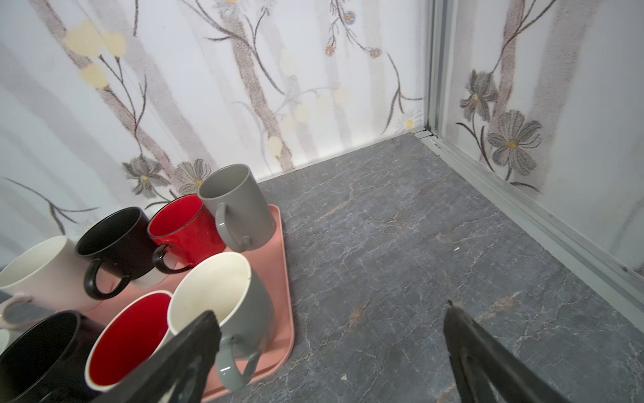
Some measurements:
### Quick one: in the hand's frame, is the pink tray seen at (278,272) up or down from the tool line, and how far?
down by 16.1 cm

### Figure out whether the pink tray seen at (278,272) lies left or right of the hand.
left

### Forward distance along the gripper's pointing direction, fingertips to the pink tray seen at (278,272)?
19.0 cm

